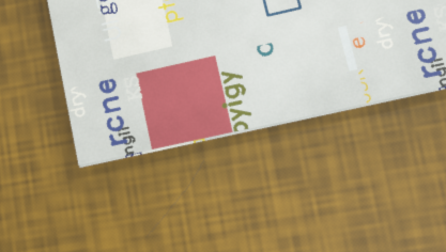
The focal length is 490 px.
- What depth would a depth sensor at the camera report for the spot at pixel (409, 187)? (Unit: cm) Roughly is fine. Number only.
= 23
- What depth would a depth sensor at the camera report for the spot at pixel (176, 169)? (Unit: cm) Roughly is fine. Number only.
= 22
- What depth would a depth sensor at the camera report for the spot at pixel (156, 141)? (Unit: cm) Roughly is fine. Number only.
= 21
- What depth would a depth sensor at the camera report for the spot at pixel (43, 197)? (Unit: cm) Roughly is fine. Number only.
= 22
